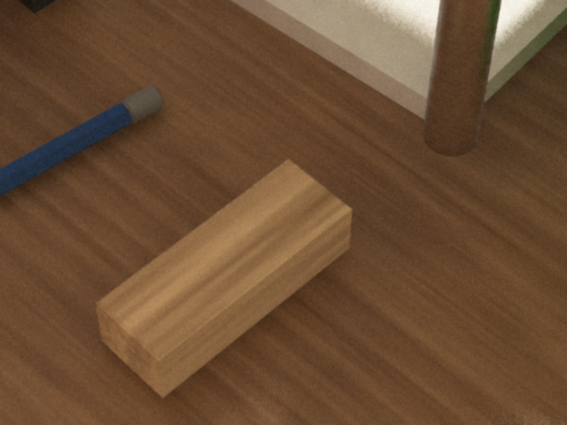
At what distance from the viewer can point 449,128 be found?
1.539 feet

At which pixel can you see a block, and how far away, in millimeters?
(223, 276), 422 millimeters

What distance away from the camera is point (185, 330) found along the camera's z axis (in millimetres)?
411

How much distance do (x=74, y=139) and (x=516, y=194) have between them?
0.14 metres

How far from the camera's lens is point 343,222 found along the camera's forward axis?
44.0 cm

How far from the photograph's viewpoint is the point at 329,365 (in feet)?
1.41

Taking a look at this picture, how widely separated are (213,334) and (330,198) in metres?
0.06

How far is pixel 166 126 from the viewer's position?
48.7cm

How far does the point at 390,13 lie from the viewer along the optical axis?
1.659ft

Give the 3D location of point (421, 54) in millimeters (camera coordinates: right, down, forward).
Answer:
(47, -53, 494)

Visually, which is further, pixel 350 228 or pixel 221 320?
pixel 350 228

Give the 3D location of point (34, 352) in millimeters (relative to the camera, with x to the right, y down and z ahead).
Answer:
(-74, 41, 432)

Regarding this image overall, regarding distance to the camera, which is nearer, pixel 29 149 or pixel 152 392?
pixel 152 392

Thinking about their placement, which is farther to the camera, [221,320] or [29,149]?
[29,149]

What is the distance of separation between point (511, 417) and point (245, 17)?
180mm

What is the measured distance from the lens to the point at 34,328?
0.44m

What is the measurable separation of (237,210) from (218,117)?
0.201 feet

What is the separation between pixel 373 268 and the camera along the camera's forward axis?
17.78 inches
